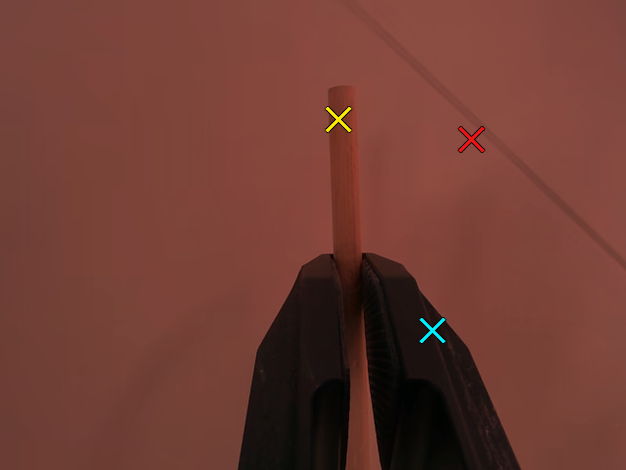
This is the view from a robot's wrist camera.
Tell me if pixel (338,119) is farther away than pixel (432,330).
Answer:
yes
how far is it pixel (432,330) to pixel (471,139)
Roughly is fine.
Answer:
130 millimeters
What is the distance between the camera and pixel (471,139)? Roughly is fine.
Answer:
172 millimeters
